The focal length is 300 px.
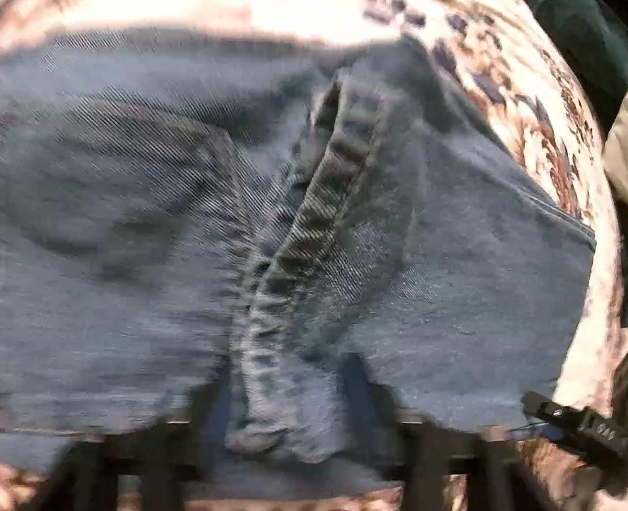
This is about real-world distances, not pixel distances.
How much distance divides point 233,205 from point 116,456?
104 mm

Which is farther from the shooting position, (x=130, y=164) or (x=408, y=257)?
(x=408, y=257)

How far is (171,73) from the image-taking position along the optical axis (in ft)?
0.370

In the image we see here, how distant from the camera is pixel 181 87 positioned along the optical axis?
0.113m

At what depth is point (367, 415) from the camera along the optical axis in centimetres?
9.4

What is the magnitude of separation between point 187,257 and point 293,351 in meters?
0.064

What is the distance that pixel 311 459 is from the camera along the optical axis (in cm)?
11.7

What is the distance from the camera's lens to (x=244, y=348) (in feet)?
0.393

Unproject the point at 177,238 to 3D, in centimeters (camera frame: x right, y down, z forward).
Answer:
(-6.0, -0.8, 12.0)

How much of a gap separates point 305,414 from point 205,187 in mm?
112

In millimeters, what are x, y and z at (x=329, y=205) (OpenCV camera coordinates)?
(7, -21, 124)

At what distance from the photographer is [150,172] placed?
4.43 inches

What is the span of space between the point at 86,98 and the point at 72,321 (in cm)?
11.0

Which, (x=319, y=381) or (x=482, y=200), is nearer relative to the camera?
(x=319, y=381)

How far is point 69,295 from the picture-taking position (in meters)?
0.100

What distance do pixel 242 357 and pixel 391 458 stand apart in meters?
0.076

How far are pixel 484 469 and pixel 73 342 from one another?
16.8 cm

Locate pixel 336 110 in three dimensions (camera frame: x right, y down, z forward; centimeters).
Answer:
(1.1, -6.7, 12.4)

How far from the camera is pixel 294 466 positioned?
11.6 cm

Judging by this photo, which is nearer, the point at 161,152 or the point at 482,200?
the point at 161,152

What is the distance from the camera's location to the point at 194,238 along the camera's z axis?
0.121 m
